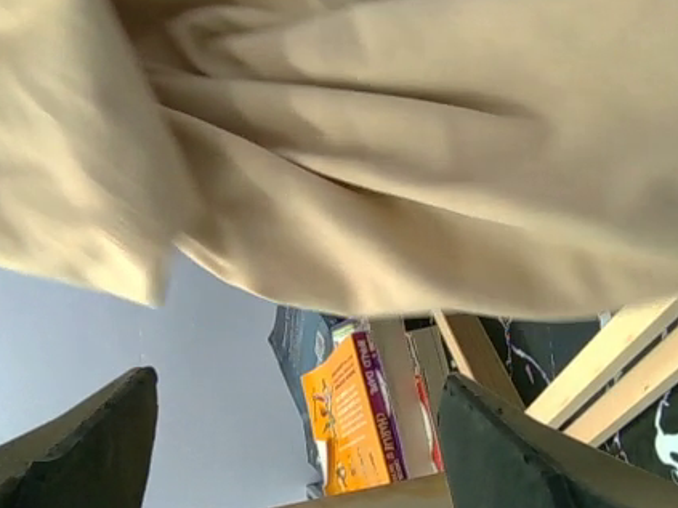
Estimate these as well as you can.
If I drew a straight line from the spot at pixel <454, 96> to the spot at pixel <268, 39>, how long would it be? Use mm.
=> Taking depth into account, the spot at pixel <454, 96> and the spot at pixel <268, 39> are 65 mm apart.
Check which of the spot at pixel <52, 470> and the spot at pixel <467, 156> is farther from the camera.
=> Measured from the camera, the farther of the spot at pixel <52, 470> and the spot at pixel <467, 156> is the spot at pixel <467, 156>.
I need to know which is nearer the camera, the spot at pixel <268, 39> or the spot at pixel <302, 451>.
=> Comparing the spot at pixel <268, 39> and the spot at pixel <302, 451>, the smaller distance from the camera belongs to the spot at pixel <268, 39>.
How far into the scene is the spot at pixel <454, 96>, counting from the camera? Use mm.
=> The estimated depth of the spot at pixel <454, 96> from the camera is 202 mm.
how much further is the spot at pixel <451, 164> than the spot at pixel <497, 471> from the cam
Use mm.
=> Relative to the spot at pixel <497, 471>, the spot at pixel <451, 164> is further back by 91 mm.
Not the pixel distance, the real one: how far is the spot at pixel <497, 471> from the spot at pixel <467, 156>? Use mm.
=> The segment joining the spot at pixel <497, 471> and the spot at pixel <467, 156> has a length of 113 mm.
